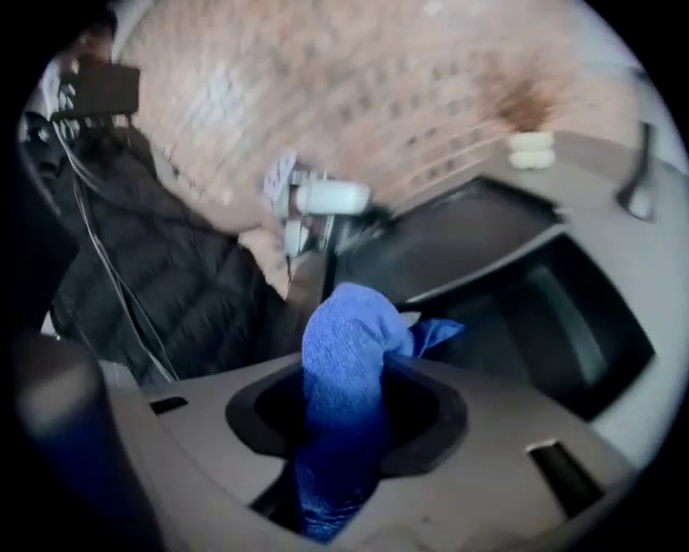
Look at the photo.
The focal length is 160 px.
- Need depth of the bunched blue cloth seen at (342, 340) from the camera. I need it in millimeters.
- 84 mm
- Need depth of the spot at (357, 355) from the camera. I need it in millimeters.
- 82 mm
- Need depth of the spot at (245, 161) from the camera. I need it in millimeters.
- 460 mm
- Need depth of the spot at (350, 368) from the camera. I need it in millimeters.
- 80 mm
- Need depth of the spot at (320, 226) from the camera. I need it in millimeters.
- 252 mm
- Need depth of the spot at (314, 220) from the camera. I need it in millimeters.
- 243 mm
